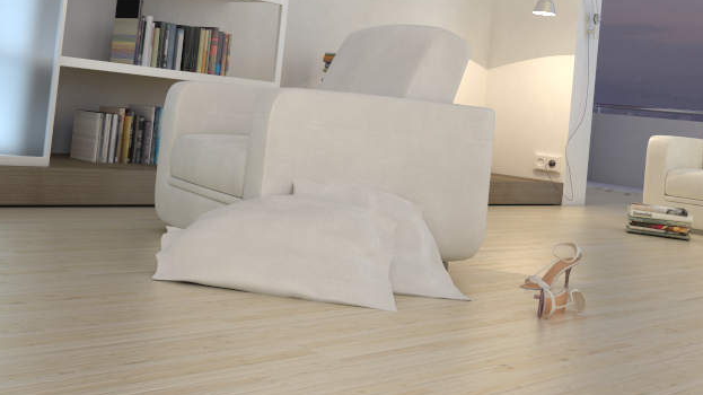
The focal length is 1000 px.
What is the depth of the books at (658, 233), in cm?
566.4
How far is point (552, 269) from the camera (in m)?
3.33
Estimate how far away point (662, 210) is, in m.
5.66
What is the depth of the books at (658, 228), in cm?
565.6
